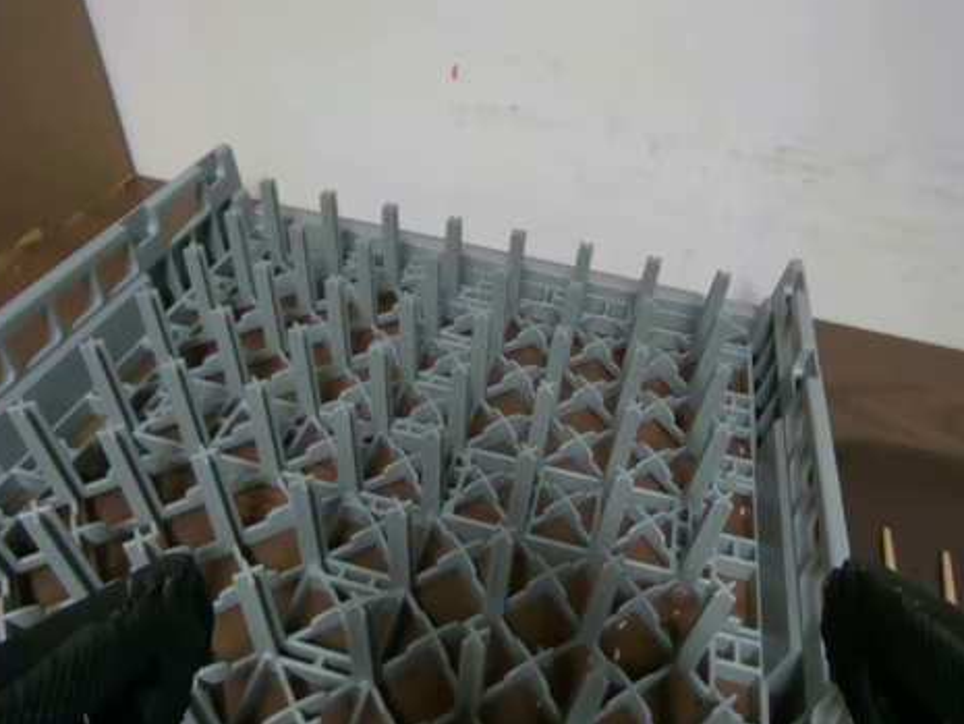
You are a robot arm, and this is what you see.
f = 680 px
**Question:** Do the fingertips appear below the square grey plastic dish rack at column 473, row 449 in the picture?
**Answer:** yes

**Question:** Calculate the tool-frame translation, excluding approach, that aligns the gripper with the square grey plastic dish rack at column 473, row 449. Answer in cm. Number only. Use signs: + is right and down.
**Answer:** (-2.4, 18.3)

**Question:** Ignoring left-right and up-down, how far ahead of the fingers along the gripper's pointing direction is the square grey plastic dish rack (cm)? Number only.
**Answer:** 31.1

